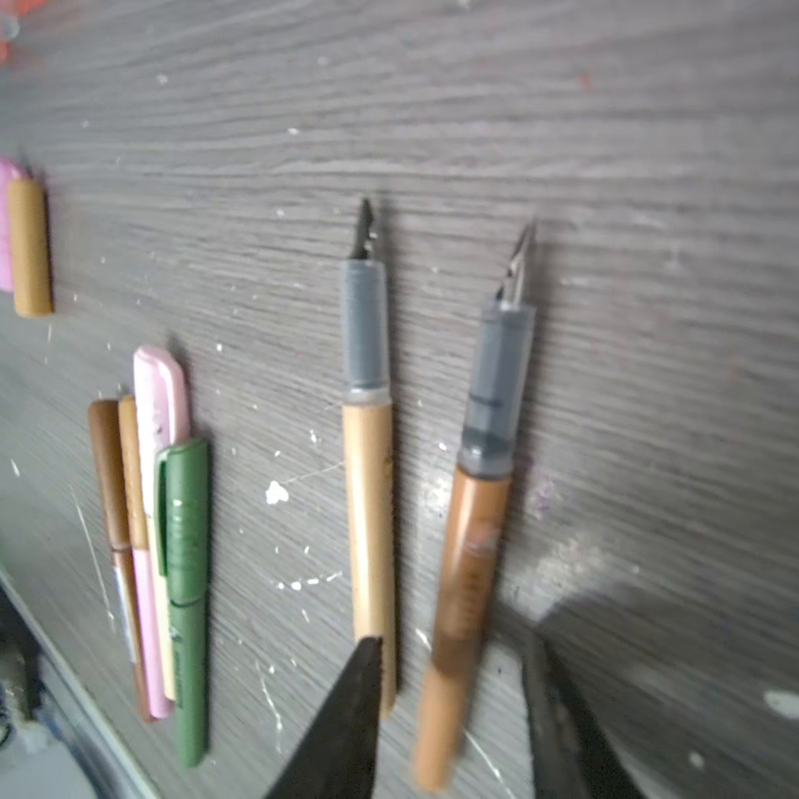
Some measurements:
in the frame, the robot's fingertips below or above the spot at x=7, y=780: above
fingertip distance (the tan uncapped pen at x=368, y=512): 4 cm
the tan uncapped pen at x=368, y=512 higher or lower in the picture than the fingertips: higher
